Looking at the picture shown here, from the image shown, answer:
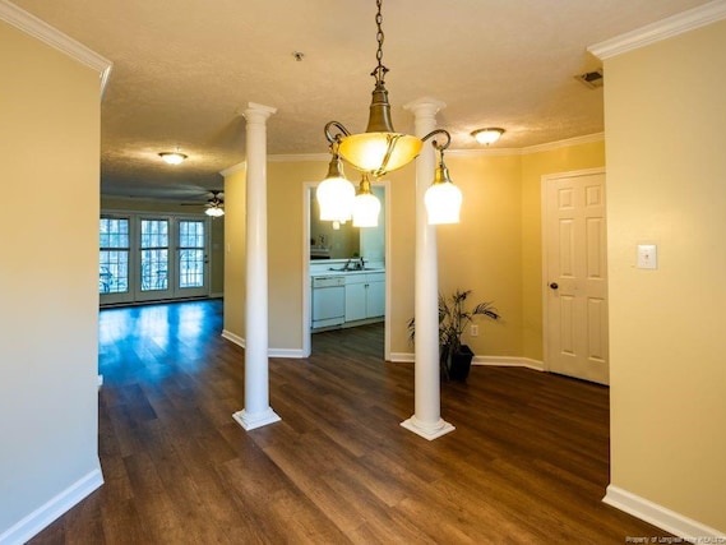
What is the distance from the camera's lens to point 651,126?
1.81m

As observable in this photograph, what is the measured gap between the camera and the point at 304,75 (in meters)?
2.30

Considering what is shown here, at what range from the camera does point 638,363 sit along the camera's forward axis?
1.88 m

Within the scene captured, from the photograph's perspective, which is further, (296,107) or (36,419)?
(296,107)

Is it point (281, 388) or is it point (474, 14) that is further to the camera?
point (281, 388)

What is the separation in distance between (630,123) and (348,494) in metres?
2.39

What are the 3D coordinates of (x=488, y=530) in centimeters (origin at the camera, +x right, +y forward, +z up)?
(58, 173, -120)

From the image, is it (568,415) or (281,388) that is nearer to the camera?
(568,415)

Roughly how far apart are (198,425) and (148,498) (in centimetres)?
82

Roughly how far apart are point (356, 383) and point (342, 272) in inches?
106

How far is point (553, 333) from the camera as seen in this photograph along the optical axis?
3.96 m

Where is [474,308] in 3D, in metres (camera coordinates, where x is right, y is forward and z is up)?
(1.25, 4.23, -0.41)

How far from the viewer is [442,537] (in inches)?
66.2

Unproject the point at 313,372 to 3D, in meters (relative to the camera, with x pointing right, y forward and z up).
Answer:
(-0.54, 4.00, -1.08)

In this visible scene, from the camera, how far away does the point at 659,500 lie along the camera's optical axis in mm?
1807

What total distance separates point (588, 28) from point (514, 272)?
2.70 meters

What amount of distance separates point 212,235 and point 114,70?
7873mm

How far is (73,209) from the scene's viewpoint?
191cm

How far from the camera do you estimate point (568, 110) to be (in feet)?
9.59

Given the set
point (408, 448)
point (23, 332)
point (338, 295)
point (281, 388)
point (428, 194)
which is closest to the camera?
point (428, 194)

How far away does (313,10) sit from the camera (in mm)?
1674

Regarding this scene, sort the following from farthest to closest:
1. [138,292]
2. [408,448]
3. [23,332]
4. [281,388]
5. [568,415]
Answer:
1. [138,292]
2. [281,388]
3. [568,415]
4. [408,448]
5. [23,332]

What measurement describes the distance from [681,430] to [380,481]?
1.49m
